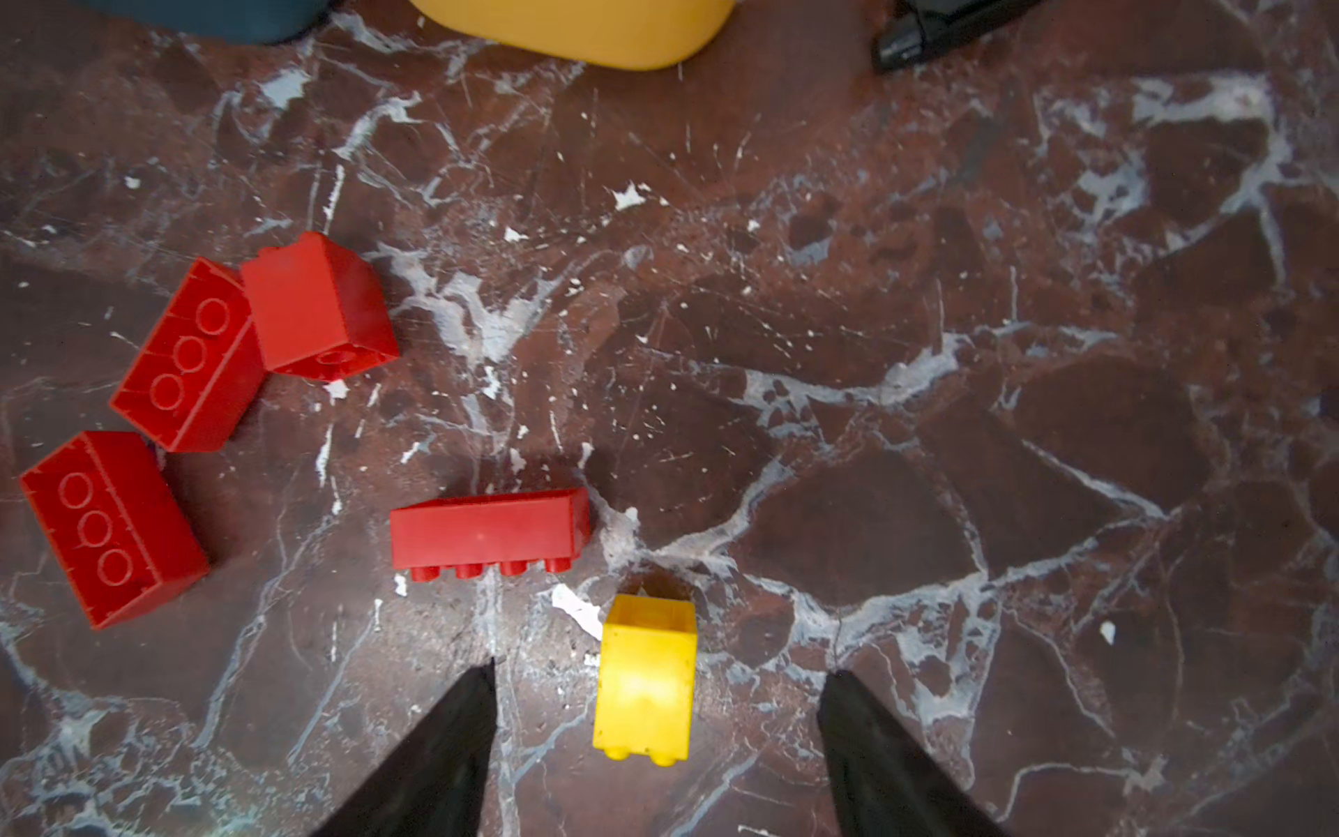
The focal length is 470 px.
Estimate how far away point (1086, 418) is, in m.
0.180
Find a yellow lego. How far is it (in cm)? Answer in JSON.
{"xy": [648, 649], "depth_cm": 15.6}
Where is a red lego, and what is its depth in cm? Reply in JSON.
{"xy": [314, 289], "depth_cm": 16.6}
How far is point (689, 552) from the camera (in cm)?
18.7
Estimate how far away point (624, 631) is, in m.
0.157
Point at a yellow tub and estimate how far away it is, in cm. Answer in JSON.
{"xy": [616, 33], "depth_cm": 16.4}
